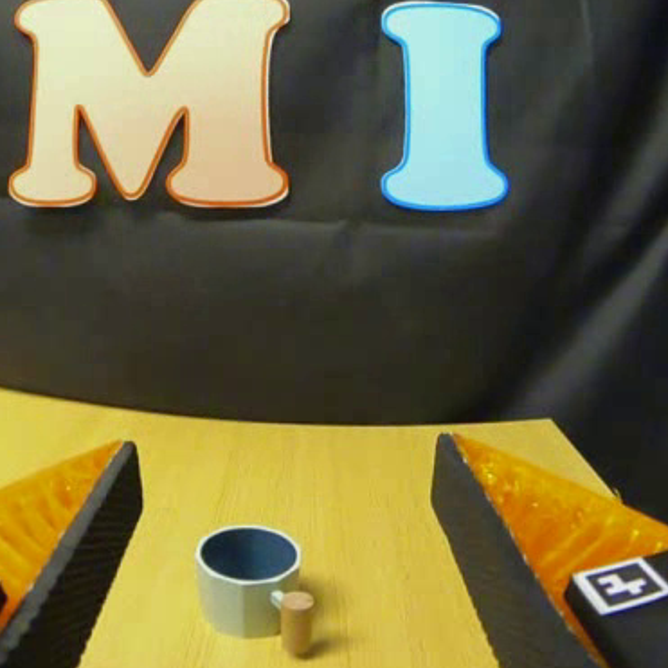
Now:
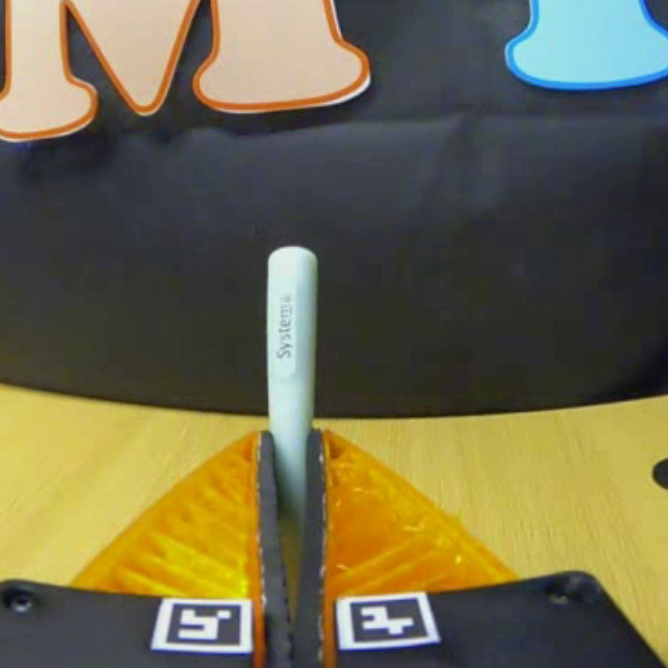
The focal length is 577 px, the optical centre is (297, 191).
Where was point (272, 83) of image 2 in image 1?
[220, 188]
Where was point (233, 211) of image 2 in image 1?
[181, 271]
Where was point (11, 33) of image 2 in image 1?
[35, 123]
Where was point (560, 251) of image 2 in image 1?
[405, 315]
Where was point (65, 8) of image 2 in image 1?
[78, 112]
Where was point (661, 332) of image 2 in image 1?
[484, 378]
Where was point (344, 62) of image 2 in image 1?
[271, 178]
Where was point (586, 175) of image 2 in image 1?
[427, 266]
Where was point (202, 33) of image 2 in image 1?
[176, 146]
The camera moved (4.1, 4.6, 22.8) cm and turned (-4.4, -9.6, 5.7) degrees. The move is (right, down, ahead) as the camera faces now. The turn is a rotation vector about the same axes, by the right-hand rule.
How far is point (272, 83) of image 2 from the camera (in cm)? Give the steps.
Same point in image 1: (220, 188)
Lens distortion: too large to triangulate
Estimated depth ≈ 47.5 cm
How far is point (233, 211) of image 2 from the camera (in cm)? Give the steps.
Same point in image 1: (181, 271)
Lens distortion: too large to triangulate
Estimated depth ≈ 49.9 cm
